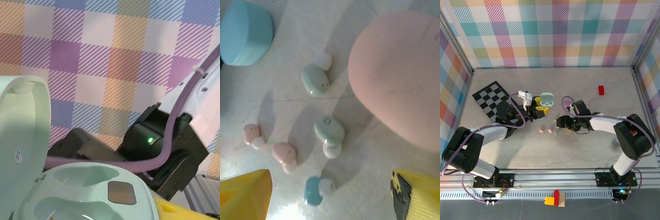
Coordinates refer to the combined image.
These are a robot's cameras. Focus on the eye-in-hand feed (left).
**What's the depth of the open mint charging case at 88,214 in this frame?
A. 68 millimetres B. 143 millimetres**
A. 68 millimetres

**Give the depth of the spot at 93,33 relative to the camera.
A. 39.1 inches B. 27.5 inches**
B. 27.5 inches

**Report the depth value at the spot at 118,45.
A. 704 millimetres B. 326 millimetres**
A. 704 millimetres

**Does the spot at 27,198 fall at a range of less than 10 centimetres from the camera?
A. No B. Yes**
B. Yes

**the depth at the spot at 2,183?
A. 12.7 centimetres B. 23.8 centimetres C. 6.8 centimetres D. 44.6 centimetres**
C. 6.8 centimetres

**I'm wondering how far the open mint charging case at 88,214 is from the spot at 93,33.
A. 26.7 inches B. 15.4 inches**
A. 26.7 inches

